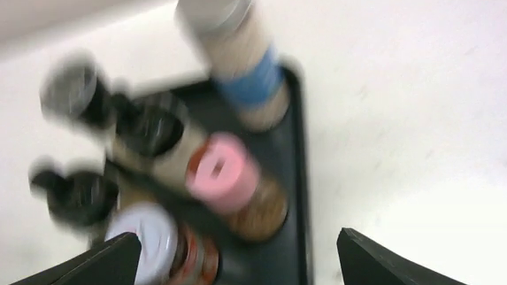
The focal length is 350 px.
What forward advance puts the fingertips level with the pink-capped jar near (226, 179)?
Something like 8.9 cm.
How far in front of the end effector tip, along its axis, is the white printed lid near (146, 219)?
Approximately 8.2 cm.
Check the distance from my fingertips to the white-lidded jar near (217, 9).
My estimate: 19.2 cm.
State whether the white printed lid near (146, 219) appears left or right of the gripper.
Should be left.
